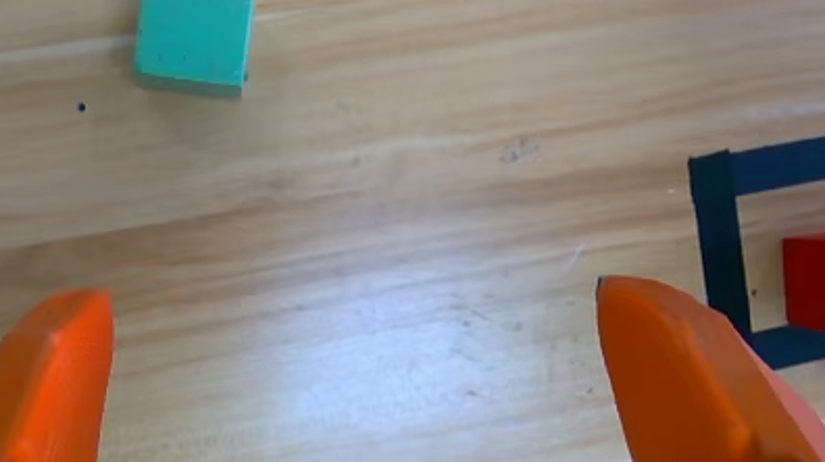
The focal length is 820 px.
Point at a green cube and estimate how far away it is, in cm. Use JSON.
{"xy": [196, 26], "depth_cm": 29.7}
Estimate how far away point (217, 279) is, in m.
0.346
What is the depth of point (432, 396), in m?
0.359
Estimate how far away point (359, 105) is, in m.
0.347
